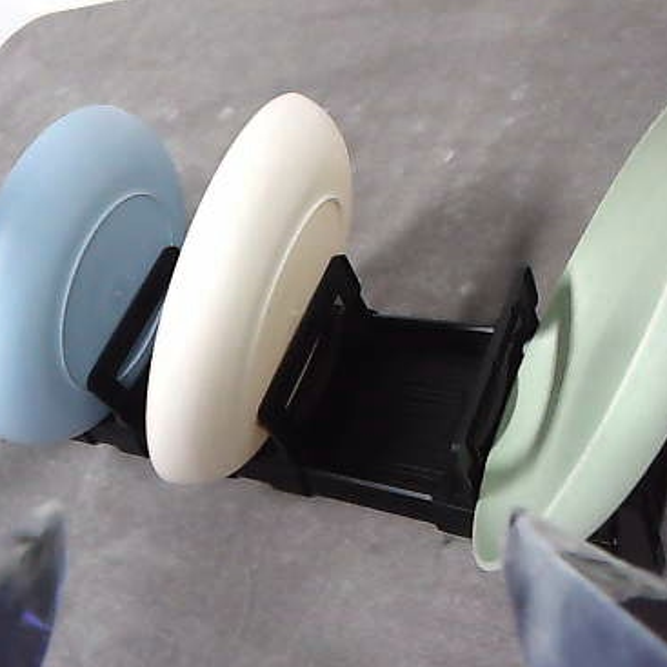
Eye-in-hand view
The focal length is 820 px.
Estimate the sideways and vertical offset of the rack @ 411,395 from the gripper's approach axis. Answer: Right: 2.8 inches and down: 4.1 inches.
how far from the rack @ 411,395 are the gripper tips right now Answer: Approximately 13.0 inches.
